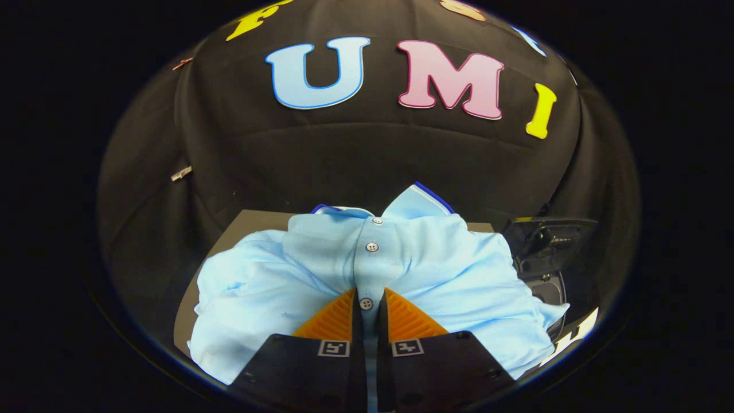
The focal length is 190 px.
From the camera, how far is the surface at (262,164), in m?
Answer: That's 0.626 m.
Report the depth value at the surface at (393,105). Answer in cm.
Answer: I'd say 48.5 cm.
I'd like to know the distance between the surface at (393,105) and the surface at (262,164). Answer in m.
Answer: Somewhere around 0.552 m.
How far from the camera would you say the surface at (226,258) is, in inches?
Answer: The depth is 6.0 in.
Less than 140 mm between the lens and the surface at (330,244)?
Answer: no
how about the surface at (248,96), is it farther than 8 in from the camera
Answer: yes
